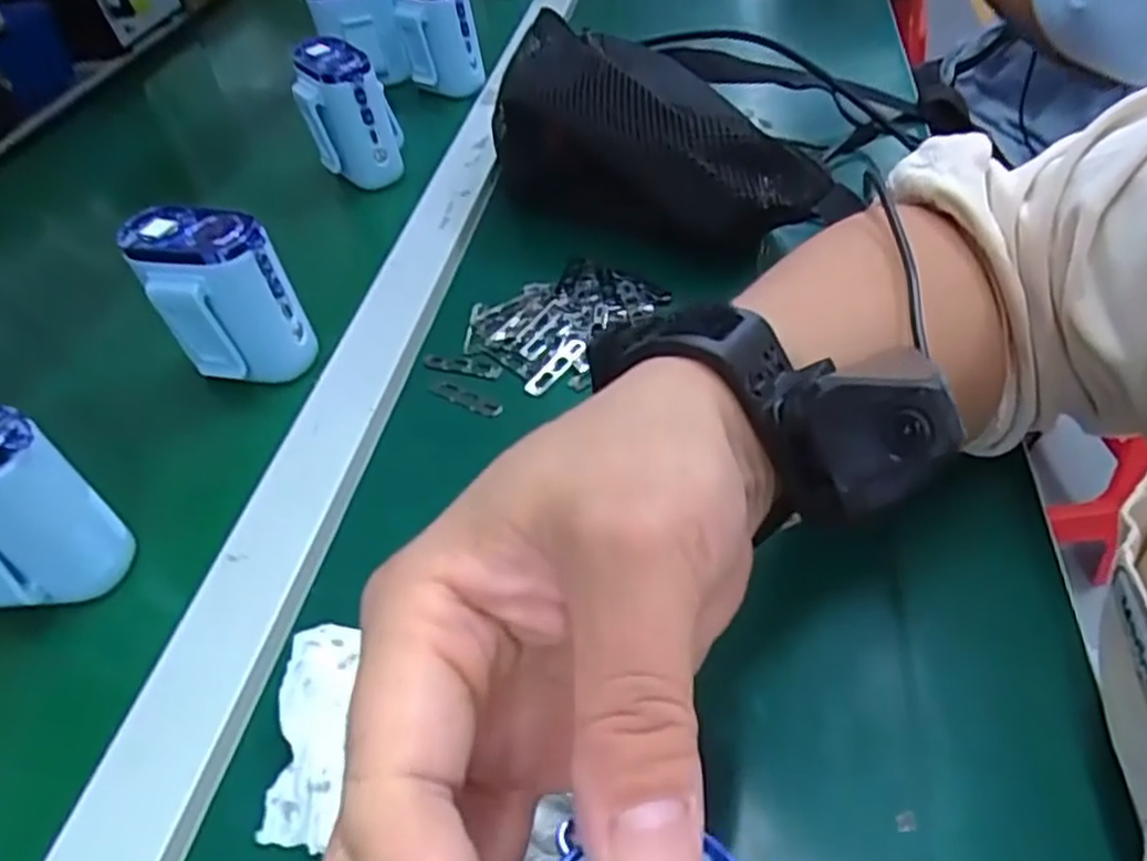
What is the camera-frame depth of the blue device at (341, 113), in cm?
54.9
